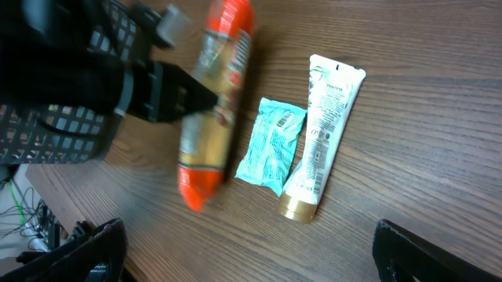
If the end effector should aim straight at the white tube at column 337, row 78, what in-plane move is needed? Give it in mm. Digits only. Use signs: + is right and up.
[+109, +10]
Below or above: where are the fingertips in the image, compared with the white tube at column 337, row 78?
below
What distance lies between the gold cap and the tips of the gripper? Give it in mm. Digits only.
222
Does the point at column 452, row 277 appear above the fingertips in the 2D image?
no
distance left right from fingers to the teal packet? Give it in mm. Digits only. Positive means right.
+22
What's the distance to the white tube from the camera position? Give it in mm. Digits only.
315
